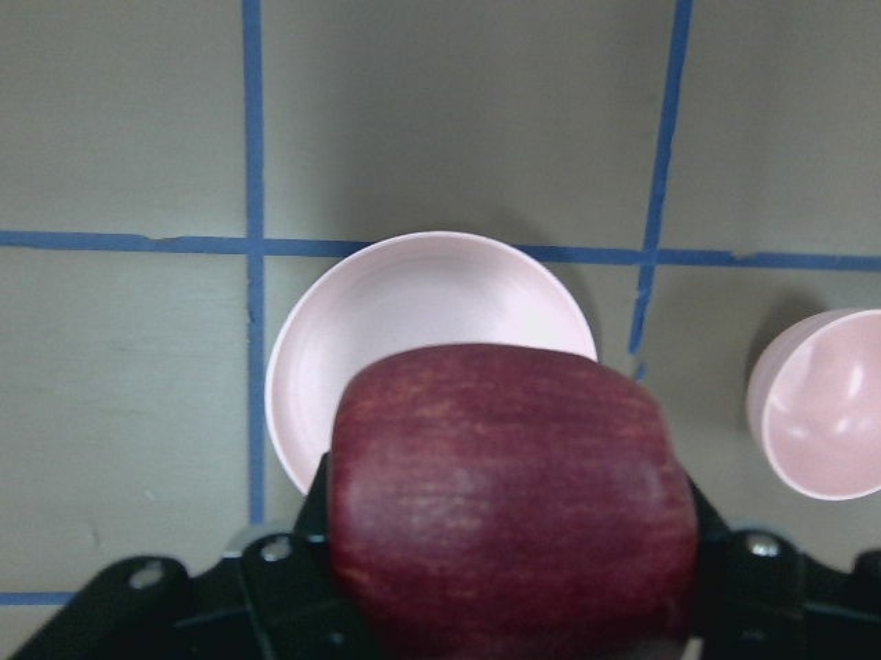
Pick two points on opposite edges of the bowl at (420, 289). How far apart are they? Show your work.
True size ≈ 17.8 cm
Edge pixels: (265, 401), (549, 272)
Apparent size = sqrt((549 - 265)^2 + (401 - 272)^2) = 312 px
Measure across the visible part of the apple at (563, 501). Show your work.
True size ≈ 6.9 cm
Edge pixels: (329, 501), (691, 501)
Apparent size = 691 - 329 = 362 px
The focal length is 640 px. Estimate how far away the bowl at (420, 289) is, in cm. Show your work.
Distance = focal length * true size / apparent size = 640 * 17.8 / 312 = 36.5 cm
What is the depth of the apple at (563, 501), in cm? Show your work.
Distance = focal length * true size / apparent size = 640 * 6.9 / 362 = 12.2 cm
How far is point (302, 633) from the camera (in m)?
0.080
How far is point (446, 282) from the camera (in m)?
0.387
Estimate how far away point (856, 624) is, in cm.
9.6
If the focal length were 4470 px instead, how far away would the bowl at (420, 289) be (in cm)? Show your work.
Distance = focal length * true size / apparent size = 4470 * 17.8 / 312 = 255.0 cm
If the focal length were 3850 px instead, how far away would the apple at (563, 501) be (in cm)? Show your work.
Distance = focal length * true size / apparent size = 3850 * 6.9 / 362 = 73.4 cm
